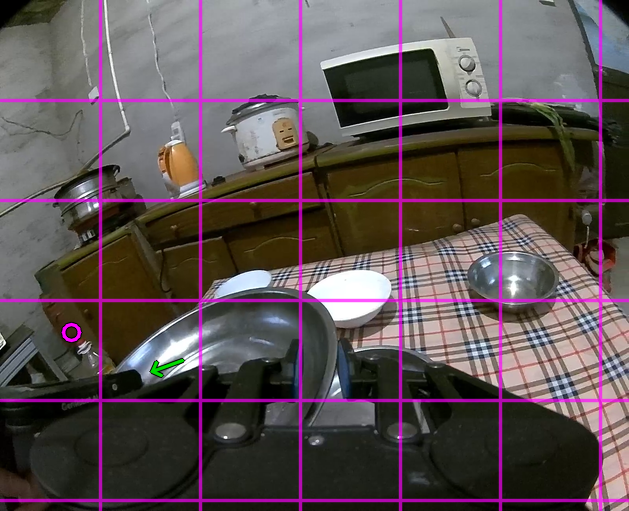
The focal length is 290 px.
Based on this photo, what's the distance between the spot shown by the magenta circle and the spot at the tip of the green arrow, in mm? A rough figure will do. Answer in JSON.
{"answer_mm": 1561}
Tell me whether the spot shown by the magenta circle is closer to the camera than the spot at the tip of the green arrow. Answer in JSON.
{"answer": false}
